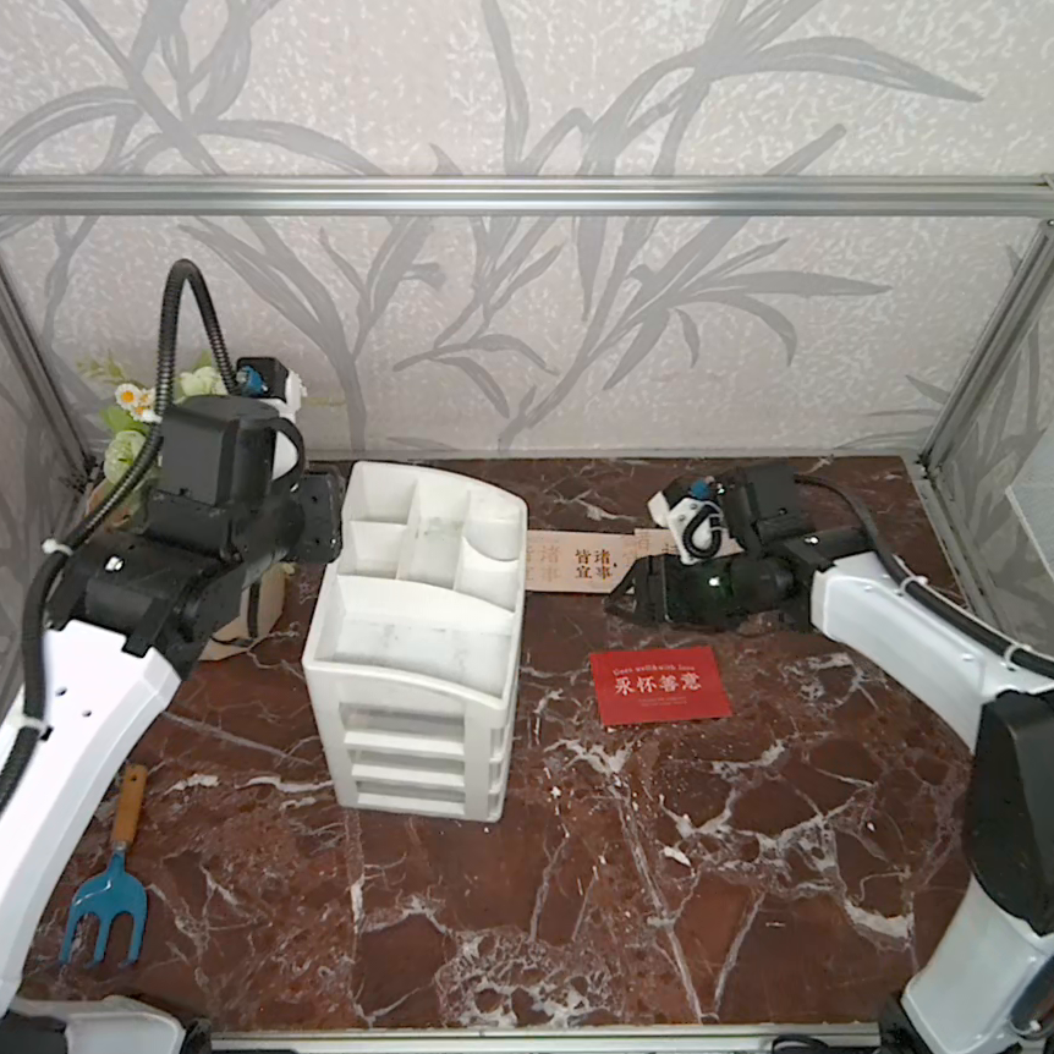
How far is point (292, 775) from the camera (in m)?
0.945
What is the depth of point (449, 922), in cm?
84.9
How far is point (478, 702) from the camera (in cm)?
73.2
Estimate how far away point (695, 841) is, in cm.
89.6
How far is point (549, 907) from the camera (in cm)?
85.8
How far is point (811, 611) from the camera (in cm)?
67.1
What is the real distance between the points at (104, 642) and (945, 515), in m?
1.137
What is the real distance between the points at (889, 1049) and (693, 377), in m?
0.785
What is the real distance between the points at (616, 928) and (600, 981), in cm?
5.0
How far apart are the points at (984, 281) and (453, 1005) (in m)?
0.991
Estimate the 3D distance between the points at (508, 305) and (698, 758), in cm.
57.1
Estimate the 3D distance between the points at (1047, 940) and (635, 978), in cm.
39.3
